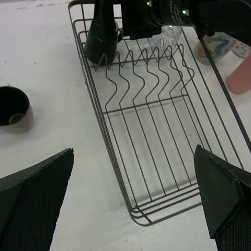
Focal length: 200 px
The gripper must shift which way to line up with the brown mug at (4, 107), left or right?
left
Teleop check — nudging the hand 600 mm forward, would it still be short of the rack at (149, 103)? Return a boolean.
false
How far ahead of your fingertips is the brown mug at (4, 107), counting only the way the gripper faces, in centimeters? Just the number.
17.5
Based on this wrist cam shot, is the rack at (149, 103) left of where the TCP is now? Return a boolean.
false
